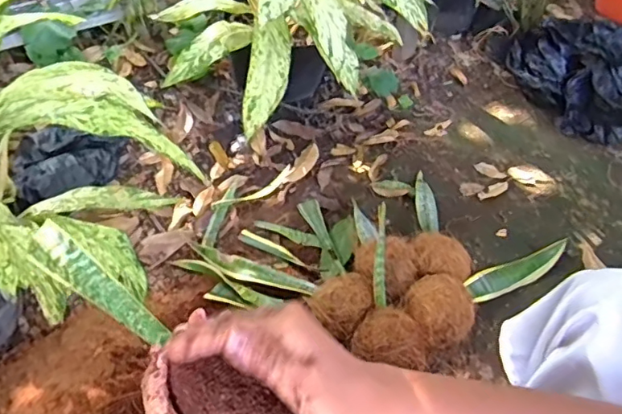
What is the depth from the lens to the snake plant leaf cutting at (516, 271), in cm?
104.0
